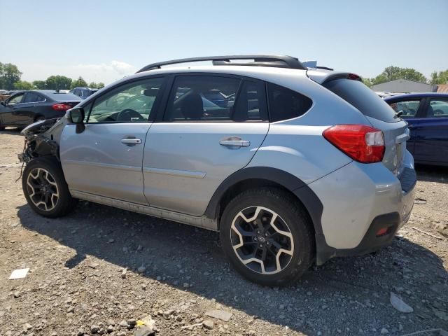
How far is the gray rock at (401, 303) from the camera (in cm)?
246.7
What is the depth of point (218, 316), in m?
2.408
